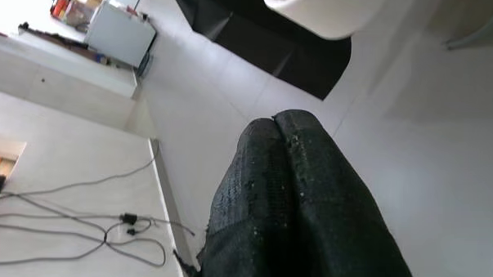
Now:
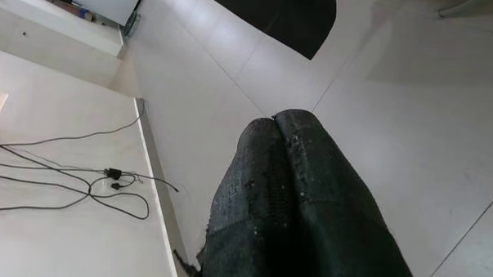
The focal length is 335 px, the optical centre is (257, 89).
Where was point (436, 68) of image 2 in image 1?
[450, 100]
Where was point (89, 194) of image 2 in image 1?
[105, 241]
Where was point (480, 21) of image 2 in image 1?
[490, 52]
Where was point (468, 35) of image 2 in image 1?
[479, 66]
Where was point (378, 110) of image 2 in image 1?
[394, 146]
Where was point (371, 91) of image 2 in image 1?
[385, 126]
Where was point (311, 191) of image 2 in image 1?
on the gripper
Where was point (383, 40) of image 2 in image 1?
[394, 74]
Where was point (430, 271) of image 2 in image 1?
out of view
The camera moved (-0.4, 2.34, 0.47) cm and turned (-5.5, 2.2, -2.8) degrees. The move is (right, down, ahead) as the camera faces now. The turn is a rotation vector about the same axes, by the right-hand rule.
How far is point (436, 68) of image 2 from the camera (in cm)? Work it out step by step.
Same point in image 1: (450, 100)
Lens distortion: small
Without the rotation = (450, 100) rotated by (5.5, -2.2, 2.8) degrees = (433, 77)
Shift in y = 77 - 68 = 9 px, too small to triangulate
Estimated depth: about 81.5 cm
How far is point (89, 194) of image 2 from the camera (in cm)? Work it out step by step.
Same point in image 1: (105, 241)
Lens distortion: small
Without the rotation = (105, 241) rotated by (5.5, -2.2, 2.8) degrees = (89, 198)
Shift in y = 198 - 194 = 4 px, too small to triangulate
Estimated depth: about 134.4 cm
